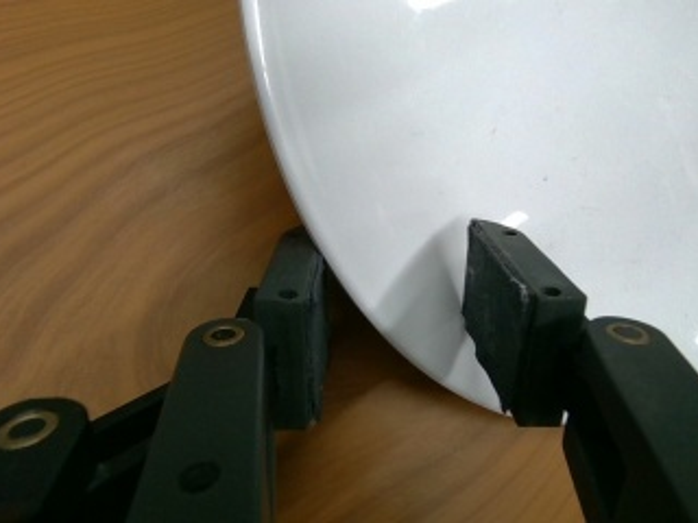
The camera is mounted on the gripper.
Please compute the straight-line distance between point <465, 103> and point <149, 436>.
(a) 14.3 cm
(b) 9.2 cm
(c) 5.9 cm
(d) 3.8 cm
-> (b) 9.2 cm
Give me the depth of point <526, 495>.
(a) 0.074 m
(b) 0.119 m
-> (b) 0.119 m
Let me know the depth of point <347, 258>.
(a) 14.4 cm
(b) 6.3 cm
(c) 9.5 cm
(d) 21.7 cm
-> (c) 9.5 cm
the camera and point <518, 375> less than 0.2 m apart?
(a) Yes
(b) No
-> (a) Yes
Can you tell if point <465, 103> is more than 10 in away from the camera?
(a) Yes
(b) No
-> (b) No
